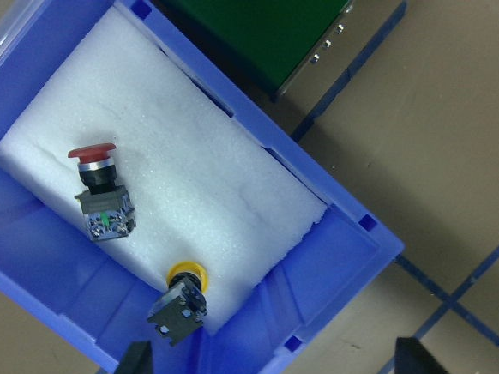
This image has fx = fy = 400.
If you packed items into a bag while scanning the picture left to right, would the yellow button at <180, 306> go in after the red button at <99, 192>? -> yes
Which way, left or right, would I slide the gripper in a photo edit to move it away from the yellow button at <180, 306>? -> right
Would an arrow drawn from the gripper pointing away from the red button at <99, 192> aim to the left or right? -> right
